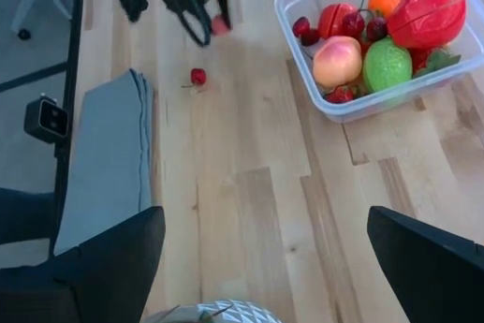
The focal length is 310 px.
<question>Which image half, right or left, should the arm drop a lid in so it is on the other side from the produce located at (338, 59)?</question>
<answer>Left.</answer>
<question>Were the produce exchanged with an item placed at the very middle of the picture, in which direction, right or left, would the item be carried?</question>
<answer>Right.</answer>
